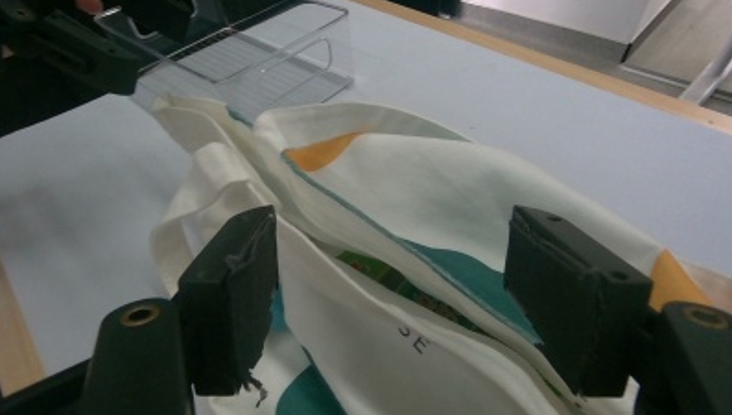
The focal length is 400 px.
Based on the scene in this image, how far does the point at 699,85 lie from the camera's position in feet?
4.427

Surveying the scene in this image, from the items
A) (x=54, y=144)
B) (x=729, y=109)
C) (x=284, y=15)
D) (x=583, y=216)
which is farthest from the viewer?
(x=729, y=109)

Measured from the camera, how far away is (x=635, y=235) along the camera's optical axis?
207mm

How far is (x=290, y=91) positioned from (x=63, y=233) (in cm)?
24.9

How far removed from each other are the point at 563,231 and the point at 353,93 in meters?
0.368

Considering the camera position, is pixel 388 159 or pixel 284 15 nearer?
pixel 388 159

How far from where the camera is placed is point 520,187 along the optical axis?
231mm

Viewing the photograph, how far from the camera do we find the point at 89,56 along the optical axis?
193mm

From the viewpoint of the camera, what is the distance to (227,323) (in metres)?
0.066

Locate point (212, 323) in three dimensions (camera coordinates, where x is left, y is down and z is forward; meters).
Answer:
(0.025, 0.019, 0.066)

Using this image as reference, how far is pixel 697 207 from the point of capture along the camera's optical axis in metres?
0.299

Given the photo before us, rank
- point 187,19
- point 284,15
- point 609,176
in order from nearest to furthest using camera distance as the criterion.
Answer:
point 187,19 < point 609,176 < point 284,15

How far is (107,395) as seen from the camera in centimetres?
4.8

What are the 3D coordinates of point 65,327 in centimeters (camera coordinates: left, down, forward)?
(20.9, 8.3, 27.2)

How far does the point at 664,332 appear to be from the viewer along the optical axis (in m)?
0.064

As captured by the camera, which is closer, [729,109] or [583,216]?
[583,216]

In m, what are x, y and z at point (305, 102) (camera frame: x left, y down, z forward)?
(0.064, -0.110, 0.420)

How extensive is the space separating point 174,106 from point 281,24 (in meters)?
0.288

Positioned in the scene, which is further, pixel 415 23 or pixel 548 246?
pixel 415 23

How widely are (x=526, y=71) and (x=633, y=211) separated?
0.199 m

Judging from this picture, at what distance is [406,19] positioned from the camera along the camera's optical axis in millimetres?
567

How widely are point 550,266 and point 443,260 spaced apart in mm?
165

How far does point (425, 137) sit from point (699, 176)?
0.232 meters
